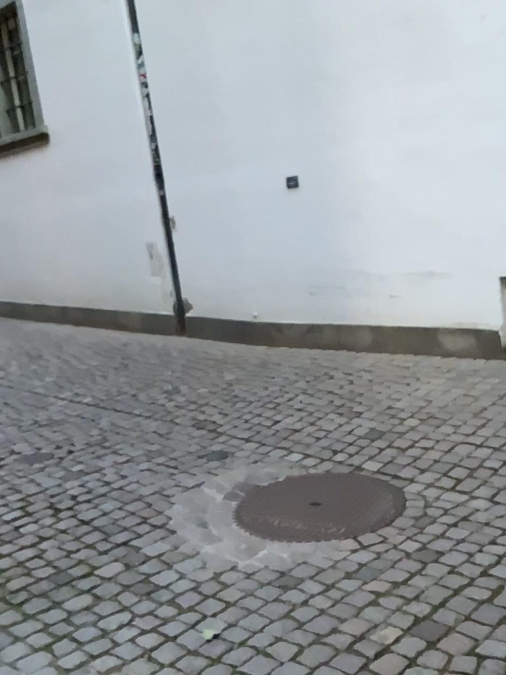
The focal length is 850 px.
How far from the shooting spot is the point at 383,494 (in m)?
3.62

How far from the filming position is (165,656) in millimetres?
2557

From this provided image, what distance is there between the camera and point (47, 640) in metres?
2.72

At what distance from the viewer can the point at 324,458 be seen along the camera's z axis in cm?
411

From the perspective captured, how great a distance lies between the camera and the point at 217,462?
165 inches

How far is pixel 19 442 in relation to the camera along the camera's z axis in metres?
4.82

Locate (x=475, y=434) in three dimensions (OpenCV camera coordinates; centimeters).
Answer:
(108, 47, 408)

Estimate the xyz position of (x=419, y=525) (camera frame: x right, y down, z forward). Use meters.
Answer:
(0.64, 0.72, 3.26)

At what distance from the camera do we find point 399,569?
292 cm

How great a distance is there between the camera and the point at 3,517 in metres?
3.73

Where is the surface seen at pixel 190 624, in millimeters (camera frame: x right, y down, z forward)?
(-197, 902, 2719)

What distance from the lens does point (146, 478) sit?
4079 millimetres
